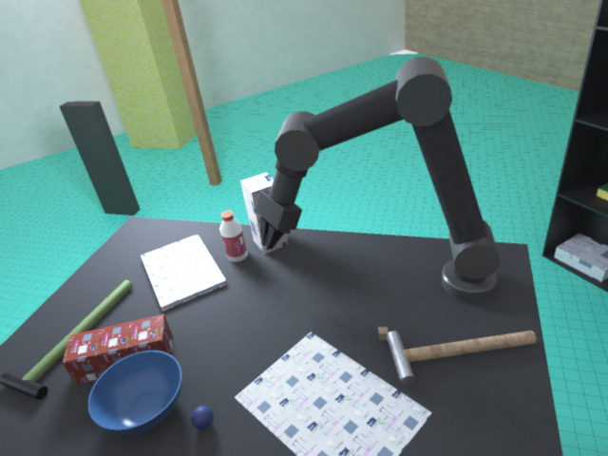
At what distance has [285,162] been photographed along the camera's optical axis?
3.112 ft

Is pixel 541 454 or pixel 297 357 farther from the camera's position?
pixel 297 357

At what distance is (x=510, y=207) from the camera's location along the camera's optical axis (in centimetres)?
234.8

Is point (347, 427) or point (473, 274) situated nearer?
point (347, 427)

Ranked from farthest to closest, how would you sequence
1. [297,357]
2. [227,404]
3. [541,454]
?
[297,357] → [227,404] → [541,454]

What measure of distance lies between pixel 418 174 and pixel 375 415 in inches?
82.49

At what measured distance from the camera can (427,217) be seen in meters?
2.363

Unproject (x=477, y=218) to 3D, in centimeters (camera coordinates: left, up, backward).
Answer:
(-34.7, 1.8, -92.4)

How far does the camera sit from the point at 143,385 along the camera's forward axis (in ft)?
3.010

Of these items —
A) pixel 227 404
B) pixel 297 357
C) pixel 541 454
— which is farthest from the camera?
pixel 297 357

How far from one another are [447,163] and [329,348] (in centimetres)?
43.5

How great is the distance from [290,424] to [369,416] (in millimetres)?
140

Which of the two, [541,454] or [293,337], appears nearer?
[541,454]

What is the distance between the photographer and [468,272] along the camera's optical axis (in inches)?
38.29

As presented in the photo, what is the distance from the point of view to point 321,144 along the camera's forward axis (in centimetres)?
91.9

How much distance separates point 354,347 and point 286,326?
16.1cm

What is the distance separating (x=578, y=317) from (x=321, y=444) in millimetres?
1367

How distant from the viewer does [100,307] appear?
1.099 meters

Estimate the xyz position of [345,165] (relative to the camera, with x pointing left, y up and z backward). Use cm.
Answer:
(-26.2, 39.4, -292.4)

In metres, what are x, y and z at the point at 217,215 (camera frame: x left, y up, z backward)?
(0.492, 0.073, -2.614)

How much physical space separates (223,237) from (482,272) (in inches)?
24.54

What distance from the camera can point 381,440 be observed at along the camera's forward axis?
777mm

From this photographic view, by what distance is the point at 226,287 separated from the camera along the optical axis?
3.755ft
